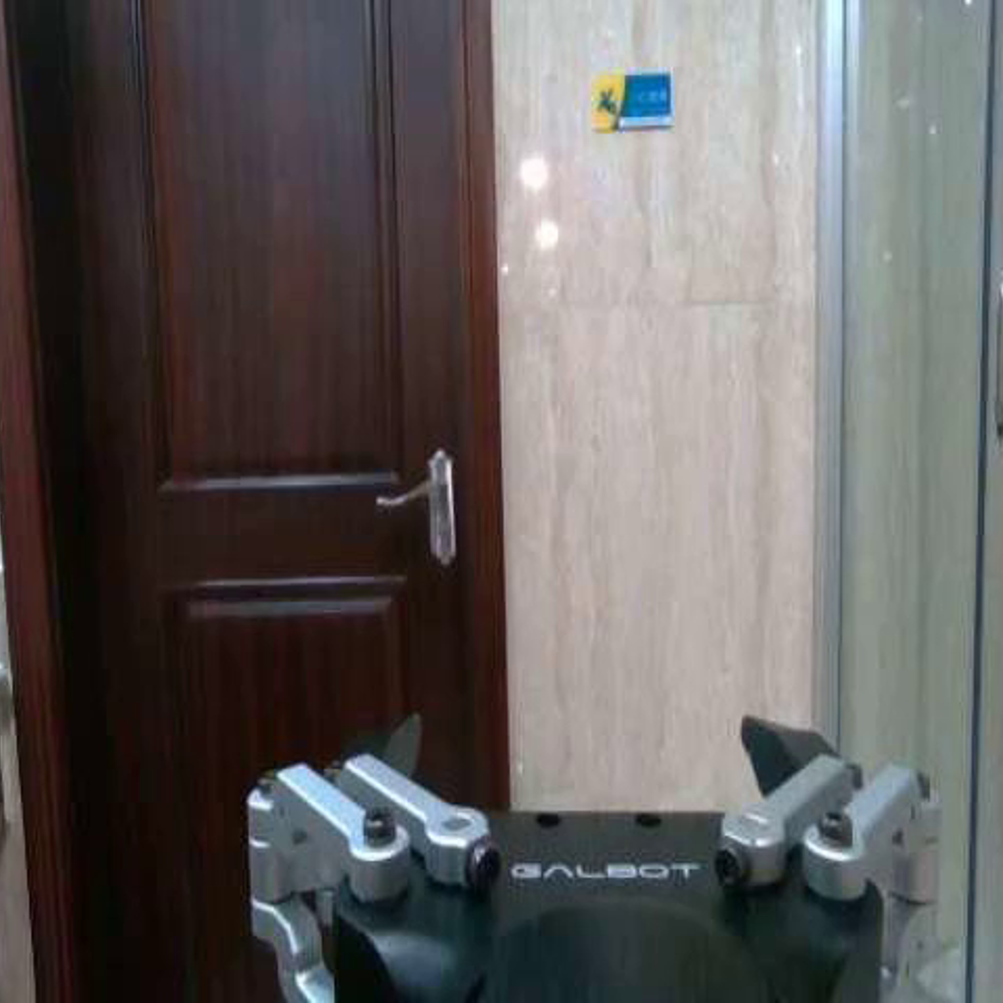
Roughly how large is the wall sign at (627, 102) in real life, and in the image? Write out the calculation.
Physical size ≈ 12.6 cm
Opposite edges: (592, 102), (671, 102)
Size in the image = 671 − 592 = 79 px
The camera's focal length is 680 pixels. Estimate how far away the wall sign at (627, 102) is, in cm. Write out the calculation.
Depth = focal length × physical size / size in the image = 680 × 12.6 / 79 = 108.5 cm
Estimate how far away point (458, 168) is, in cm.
106.0
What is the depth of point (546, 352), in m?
1.086
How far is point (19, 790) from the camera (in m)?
1.096
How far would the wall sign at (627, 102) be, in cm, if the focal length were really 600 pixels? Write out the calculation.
Depth = focal length × physical size / size in the image = 600 × 12.6 / 79 = 95.7 cm
